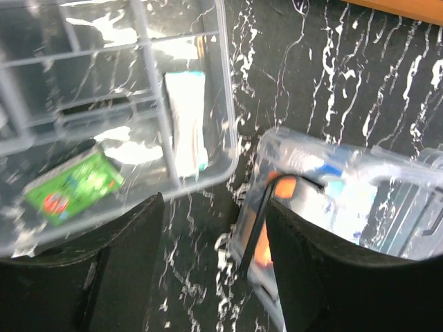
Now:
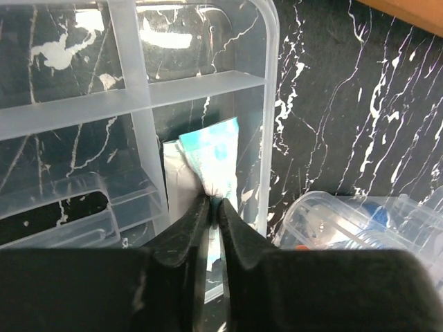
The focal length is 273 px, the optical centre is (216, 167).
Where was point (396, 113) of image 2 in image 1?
[352, 71]
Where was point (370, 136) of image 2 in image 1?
[329, 89]
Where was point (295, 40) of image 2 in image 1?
[247, 14]
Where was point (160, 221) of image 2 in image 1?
[161, 124]
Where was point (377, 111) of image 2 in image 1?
[331, 68]
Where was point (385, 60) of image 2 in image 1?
[328, 28]
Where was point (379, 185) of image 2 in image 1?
[349, 135]
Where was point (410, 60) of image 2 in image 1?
[354, 28]
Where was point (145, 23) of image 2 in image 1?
[148, 6]
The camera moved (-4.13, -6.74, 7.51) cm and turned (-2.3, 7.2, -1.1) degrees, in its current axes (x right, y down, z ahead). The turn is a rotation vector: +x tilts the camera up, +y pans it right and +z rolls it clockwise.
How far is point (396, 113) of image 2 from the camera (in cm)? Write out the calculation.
In image 1: (352, 71)
Lens distortion: small
With the camera's turn undone = (352, 71) rotated by (2.3, -7.2, 1.1) degrees = (315, 66)
Disparity in x = 315 - 396 = -81 px
Pixels from centre = 315 - 216 = 99 px
Depth = (focal length * move right - pixels from centre * move ahead) / disparity = (273 * (-4.13) - 99 * 7.51) / (-81) = (-1127.49 - 743.49) / (-81) = -1870.98 / (-81) = 23.1 cm
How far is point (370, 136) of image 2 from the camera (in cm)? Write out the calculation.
In image 1: (329, 89)
Lens distortion: small
With the camera's turn undone = (329, 89) rotated by (2.3, -7.2, 1.1) degrees = (293, 82)
Disparity in x = 293 - 370 = -77 px
Pixels from centre = 293 - 216 = 77 px
Depth = (focal length * move right - pixels from centre * move ahead) / disparity = (273 * (-4.13) - 77 * 7.51) / (-77) = (-1127.49 - 578.27) / (-77) = -1705.76 / (-77) = 22.2 cm
